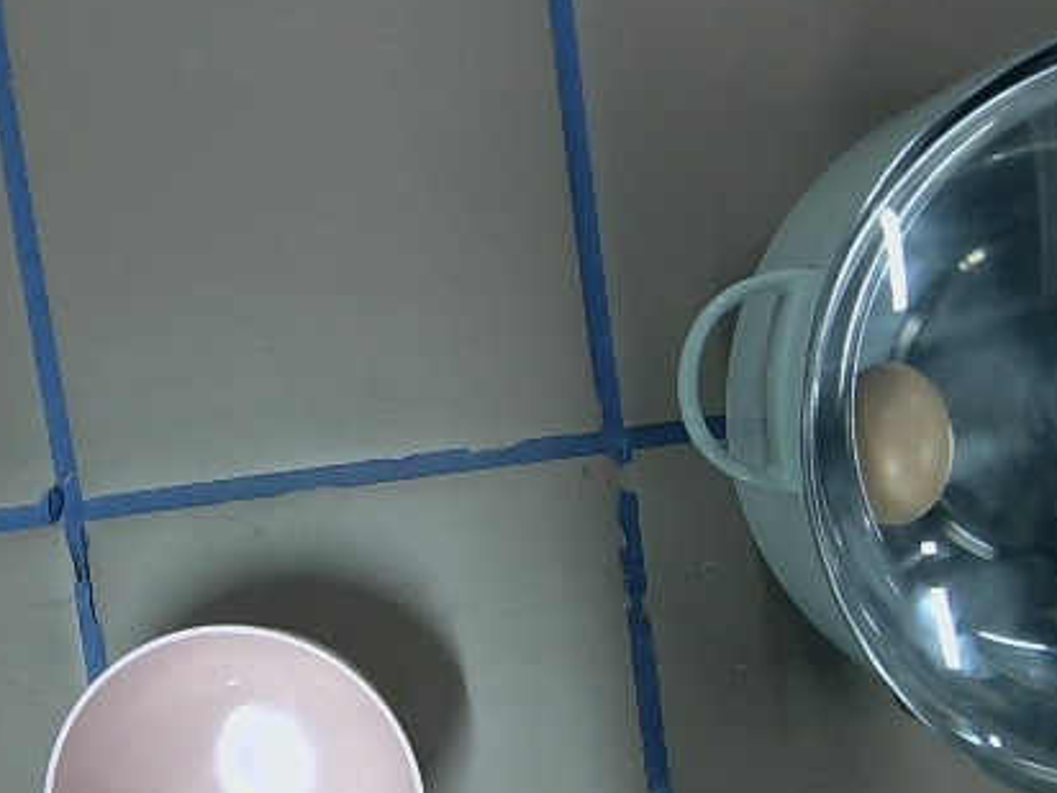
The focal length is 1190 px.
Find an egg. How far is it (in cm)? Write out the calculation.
Pixel: (906, 434)
Edges: (904, 365), (904, 522)
Apparent span = 522 − 365 = 157 px
Actual span ≈ 5.6 cm
Depth = focal length × actual span / apparent span = 1190 × 5.6 / 157 = 42.4 cm
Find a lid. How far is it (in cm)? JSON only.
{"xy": [1042, 257], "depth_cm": 45.3}
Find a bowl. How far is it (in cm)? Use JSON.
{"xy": [232, 789], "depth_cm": 52.3}
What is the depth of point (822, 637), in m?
0.509
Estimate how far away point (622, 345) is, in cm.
50.3
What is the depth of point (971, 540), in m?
0.464
